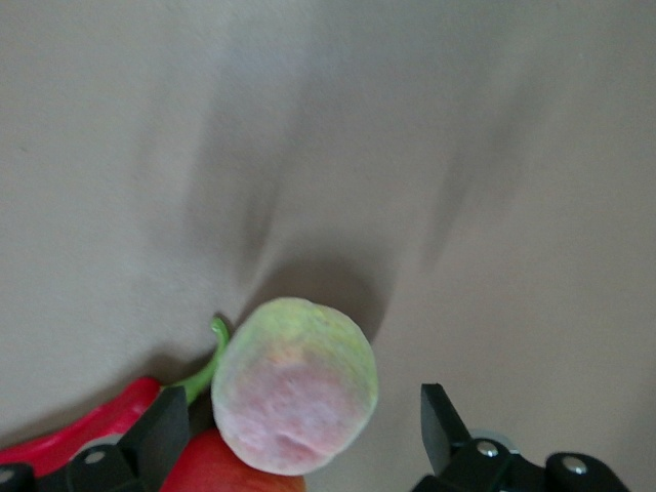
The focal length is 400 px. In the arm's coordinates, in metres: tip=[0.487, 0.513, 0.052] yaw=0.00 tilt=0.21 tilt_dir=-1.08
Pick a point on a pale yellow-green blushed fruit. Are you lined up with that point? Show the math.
Pale yellow-green blushed fruit: pixel (295, 384)
Going straight down, the gripper lands at: (304, 391)
Error right in the image ≈ -0.004 m
Error up in the image ≈ 0.009 m
Image right, in the arm's axes = (cos(yaw), sin(yaw)) = (cos(0.00), sin(0.00)) = (1.000, 0.000)
Image up, in the arm's axes = (-sin(yaw), cos(yaw)) = (0.000, 1.000)
Move = error right × image right + error up × image up = -0.004 × (1.000, 0.000) + 0.009 × (0.000, 1.000) = (-0.004, 0.009) m
New position = tip + move = (0.487, 0.513) + (-0.004, 0.009) = (0.483, 0.522) m
Length of the move = √((-0.004)² + 0.009²) = 0.010 m
Lined up (within 0.02 m)? 0.010 < 0.02, so yes
